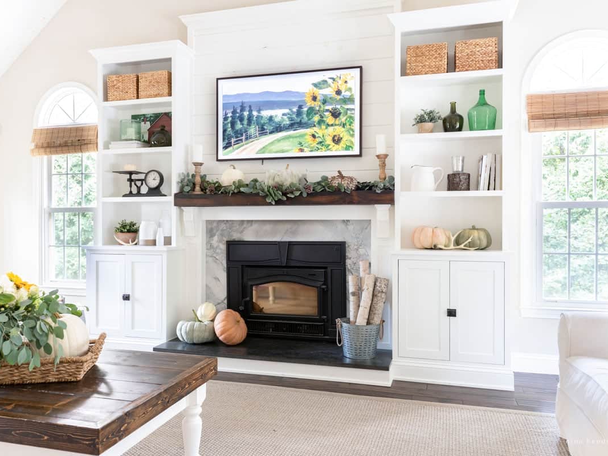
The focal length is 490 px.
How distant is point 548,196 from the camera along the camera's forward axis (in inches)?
149

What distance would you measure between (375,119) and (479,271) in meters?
1.42

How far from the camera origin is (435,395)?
10.5 feet

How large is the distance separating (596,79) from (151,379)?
3680mm

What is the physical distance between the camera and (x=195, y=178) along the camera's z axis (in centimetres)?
411

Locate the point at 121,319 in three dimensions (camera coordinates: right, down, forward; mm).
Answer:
(-1556, 780, 4152)

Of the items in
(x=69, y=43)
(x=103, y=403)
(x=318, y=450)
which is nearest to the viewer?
(x=103, y=403)

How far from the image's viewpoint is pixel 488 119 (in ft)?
11.7

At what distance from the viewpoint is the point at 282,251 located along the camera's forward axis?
4079 mm

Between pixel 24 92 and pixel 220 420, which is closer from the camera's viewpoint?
pixel 220 420

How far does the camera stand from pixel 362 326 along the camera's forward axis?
3.53 meters

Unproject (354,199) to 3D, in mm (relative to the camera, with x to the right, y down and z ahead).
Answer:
(377, -210, 3671)

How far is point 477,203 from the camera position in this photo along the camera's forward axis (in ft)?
12.5

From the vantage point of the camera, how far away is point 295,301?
412 cm

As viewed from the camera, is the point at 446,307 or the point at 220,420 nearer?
the point at 220,420

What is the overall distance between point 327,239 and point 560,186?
5.95 feet

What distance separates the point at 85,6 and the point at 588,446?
532cm

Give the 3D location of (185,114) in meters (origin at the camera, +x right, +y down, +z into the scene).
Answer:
(-1.04, -0.99, 4.27)

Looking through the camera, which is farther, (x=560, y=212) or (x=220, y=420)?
(x=560, y=212)

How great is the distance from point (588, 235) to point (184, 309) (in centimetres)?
330

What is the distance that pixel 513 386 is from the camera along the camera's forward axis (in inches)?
133

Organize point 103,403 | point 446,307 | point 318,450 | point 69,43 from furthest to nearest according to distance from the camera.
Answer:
1. point 69,43
2. point 446,307
3. point 318,450
4. point 103,403

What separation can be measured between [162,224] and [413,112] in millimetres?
2401
